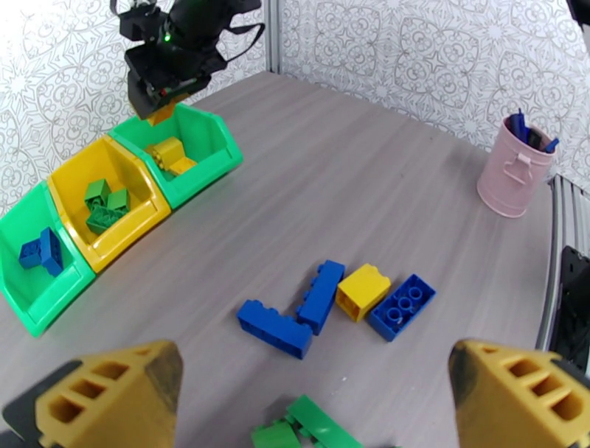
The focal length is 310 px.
### After turning the printed photo 180 degrees, which side of the long green brick @ (304, 411) is the pink cup on, right or left?
left

### Going sideways from the left border of the picture to the pink cup, would the path cross the long green brick @ (304, 411)'s horizontal position?
yes

### Approaching the small yellow brick @ (365, 287) to sweep it apart from the small green block @ (96, 191): come at it from the right or left, in camera terms?
left

### If I slice the image with a vertical cut through the gripper, which piece, right or left, would not contain the small yellow brick @ (365, 287)?
left

### In a Cartesian frame with y pointing up over the image, would subtracting the y of the small green block @ (96, 191) from the y of the long green brick @ (304, 411) give a positive or negative number?
negative

### Does the small green block @ (96, 191) come before or after the image centre in a left-to-right scan?
before

